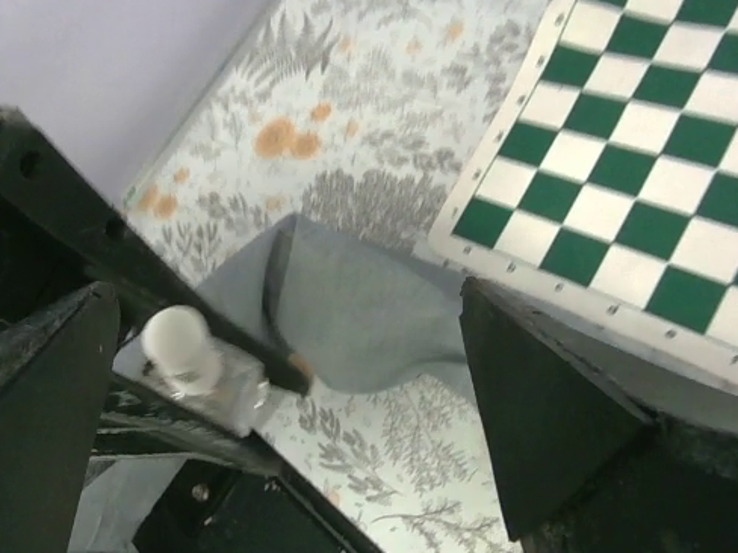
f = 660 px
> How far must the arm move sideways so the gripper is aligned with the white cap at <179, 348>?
left 2.7 cm
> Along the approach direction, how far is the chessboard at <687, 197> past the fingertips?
roughly 21.1 cm
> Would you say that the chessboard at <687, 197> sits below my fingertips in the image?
no
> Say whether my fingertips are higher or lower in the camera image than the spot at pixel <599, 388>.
higher
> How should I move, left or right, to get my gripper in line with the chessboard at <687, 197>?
right
